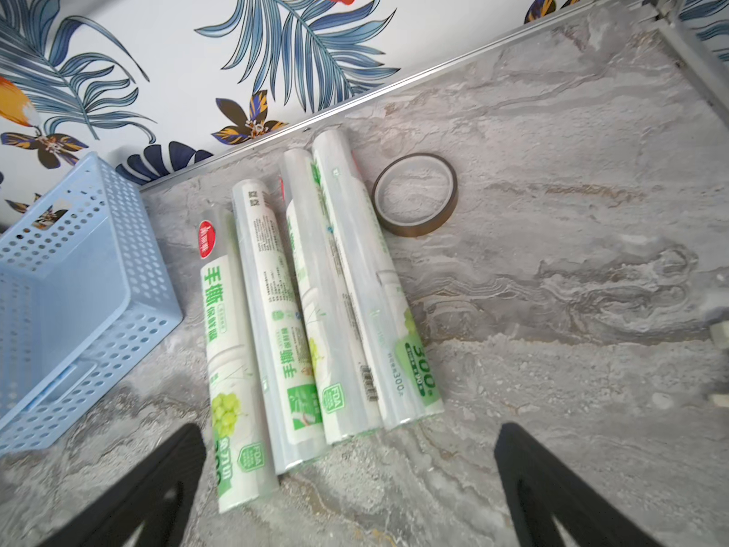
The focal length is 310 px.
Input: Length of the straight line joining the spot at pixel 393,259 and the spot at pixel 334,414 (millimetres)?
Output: Around 155 mm
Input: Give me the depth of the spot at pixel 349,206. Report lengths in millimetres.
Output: Around 312 mm
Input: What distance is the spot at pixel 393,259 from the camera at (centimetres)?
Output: Around 32.6 cm
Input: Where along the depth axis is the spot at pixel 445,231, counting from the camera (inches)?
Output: Around 12.6 in
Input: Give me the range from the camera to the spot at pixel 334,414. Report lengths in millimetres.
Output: Around 237 mm
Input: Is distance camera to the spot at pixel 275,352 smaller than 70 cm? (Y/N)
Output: Y
